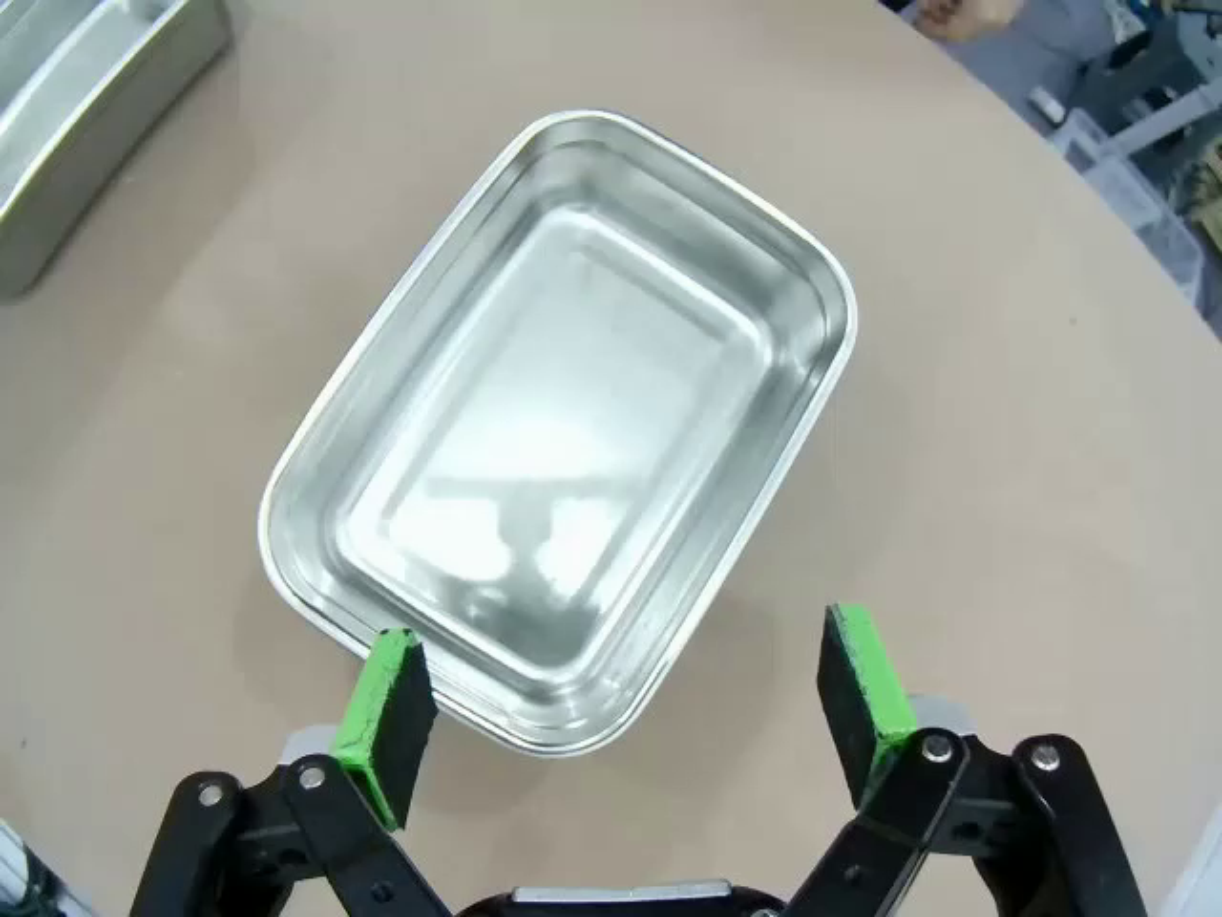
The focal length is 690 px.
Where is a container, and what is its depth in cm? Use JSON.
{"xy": [531, 472], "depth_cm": 25.0}
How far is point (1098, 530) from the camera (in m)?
0.287
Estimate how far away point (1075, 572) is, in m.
0.282
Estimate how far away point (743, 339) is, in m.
0.266
